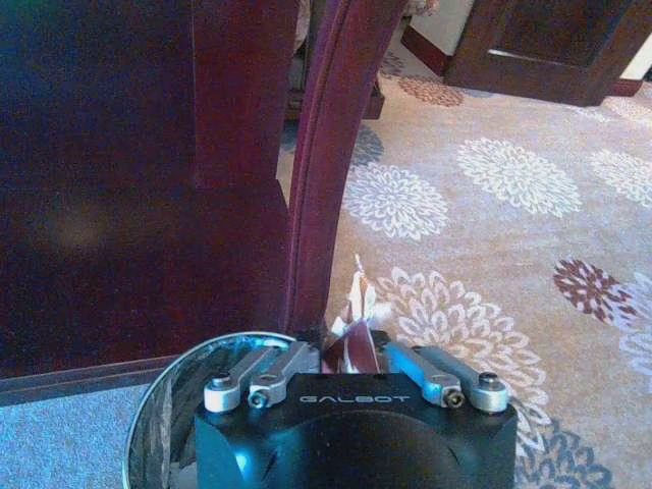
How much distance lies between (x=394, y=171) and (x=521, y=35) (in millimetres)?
1066

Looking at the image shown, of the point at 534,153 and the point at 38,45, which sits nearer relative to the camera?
the point at 38,45

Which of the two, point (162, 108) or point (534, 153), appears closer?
point (162, 108)

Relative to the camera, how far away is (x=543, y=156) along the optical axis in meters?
1.52

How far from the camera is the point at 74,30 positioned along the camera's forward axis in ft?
2.08

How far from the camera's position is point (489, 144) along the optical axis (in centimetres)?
150.1

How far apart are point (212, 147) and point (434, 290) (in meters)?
0.58

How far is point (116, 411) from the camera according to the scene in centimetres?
60.7

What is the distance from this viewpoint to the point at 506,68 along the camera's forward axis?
5.963ft

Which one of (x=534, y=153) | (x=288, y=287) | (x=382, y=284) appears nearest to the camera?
(x=288, y=287)

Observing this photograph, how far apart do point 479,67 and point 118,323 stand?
1829 millimetres

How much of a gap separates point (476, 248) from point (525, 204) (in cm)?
33.4

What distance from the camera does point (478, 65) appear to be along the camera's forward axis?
1.80 meters

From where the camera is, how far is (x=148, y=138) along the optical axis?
0.79 metres

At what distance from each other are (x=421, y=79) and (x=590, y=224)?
1000 millimetres

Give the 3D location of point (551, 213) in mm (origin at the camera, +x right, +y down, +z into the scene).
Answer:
(717, -104, 1241)

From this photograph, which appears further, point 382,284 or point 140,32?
point 382,284

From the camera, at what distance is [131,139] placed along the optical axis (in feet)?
2.55

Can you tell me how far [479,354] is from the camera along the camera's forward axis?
0.82 m

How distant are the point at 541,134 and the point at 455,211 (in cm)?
82.0

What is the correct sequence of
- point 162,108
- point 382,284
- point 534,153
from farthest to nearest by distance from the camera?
point 534,153
point 382,284
point 162,108

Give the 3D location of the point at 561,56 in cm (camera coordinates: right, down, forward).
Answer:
(109.9, -87.3, 181.7)

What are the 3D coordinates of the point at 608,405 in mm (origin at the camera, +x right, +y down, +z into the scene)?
(571, 319, 789)
